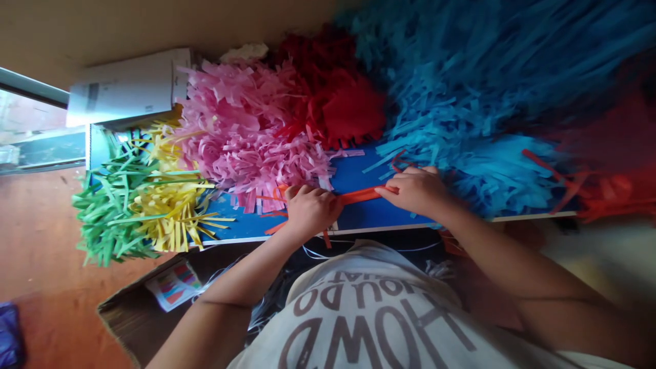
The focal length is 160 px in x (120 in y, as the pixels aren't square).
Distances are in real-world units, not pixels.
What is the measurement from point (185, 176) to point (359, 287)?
0.449m

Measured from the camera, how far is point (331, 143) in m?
0.343

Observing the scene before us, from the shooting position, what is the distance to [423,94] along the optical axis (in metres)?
0.271

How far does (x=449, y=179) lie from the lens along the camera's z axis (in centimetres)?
30.3

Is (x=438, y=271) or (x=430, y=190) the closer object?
(x=430, y=190)

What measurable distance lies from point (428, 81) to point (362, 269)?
1.431 feet

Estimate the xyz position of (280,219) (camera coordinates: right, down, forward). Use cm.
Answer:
(-11.2, 10.0, 34.9)

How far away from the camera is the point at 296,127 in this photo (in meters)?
0.327

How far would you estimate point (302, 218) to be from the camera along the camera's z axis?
272mm

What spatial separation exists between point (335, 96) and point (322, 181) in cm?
21.7

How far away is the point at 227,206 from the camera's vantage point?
363mm

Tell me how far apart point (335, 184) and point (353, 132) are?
144 millimetres

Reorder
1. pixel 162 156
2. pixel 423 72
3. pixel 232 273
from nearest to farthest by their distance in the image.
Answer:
pixel 423 72 → pixel 232 273 → pixel 162 156

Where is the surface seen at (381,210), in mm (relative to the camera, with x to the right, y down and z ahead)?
(97, 68, 319)

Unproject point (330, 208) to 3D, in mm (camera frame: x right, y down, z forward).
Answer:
(-2, 57, 290)

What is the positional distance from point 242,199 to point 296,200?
0.147m

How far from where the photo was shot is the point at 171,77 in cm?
35.6

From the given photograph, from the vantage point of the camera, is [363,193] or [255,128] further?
[255,128]

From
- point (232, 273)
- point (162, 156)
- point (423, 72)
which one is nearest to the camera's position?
point (423, 72)

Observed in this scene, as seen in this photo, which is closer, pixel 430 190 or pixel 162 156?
pixel 430 190

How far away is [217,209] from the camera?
0.366 metres

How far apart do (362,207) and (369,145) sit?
173mm

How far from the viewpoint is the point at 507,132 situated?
0.942 feet
